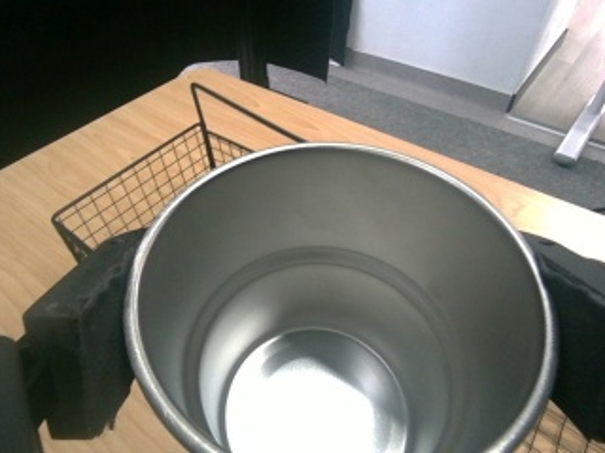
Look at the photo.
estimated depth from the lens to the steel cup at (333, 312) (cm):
12
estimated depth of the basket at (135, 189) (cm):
40
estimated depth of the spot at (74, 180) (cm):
43
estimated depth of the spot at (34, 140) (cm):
111
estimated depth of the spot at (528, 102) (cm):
179
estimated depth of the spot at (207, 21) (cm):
141
